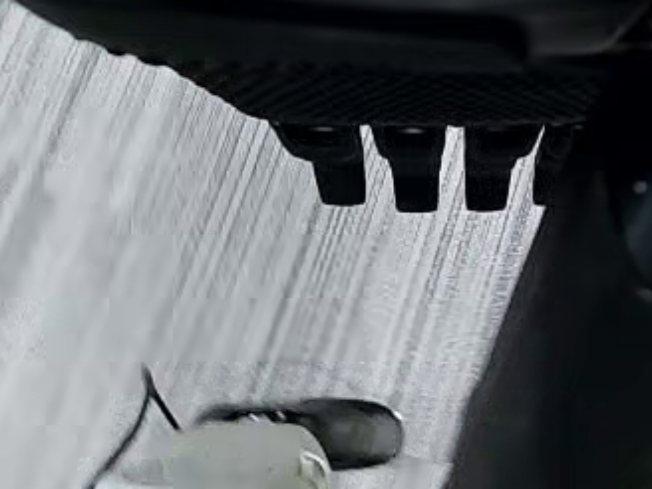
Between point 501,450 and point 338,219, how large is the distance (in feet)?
1.839

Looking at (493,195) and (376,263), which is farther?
(376,263)

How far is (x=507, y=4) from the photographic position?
0.167 feet

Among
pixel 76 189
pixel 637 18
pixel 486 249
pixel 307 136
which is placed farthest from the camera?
pixel 76 189

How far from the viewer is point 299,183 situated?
2.102 feet

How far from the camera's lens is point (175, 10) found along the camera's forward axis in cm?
5.8

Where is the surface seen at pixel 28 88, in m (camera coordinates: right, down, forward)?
(-0.300, -0.160, 0.730)

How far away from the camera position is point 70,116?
71.4 centimetres

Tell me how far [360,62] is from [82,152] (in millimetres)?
692

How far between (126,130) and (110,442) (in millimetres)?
316

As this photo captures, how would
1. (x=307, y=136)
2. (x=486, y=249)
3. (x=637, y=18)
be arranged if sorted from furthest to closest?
(x=486, y=249) > (x=307, y=136) > (x=637, y=18)

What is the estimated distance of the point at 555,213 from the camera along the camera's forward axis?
0.061m

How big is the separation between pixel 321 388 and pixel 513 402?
0.549 meters

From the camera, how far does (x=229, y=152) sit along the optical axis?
666mm

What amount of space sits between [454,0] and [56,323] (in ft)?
2.261

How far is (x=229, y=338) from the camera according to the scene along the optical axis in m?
0.630

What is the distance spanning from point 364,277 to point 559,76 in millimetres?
552

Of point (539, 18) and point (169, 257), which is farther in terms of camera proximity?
point (169, 257)

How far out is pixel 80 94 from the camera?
71.6 centimetres

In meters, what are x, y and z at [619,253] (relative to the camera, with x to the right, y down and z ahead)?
(0.026, 0.001, 0.051)

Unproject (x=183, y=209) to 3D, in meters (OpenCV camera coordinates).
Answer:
(-0.139, -0.034, 0.666)

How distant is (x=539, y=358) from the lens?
0.199 ft

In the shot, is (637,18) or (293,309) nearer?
(637,18)
